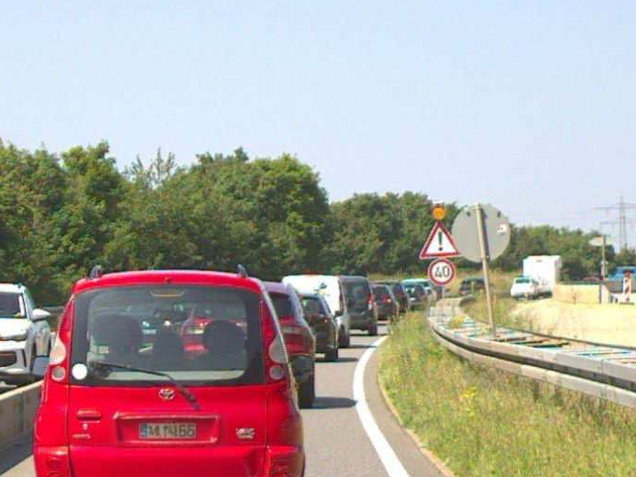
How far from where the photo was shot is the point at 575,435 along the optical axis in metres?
26.0

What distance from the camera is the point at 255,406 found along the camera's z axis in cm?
1868

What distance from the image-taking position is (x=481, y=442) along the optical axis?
2739cm

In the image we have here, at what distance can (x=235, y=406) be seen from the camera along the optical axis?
18670 mm

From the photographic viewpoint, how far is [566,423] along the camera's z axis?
26911 mm

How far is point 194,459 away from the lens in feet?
61.1
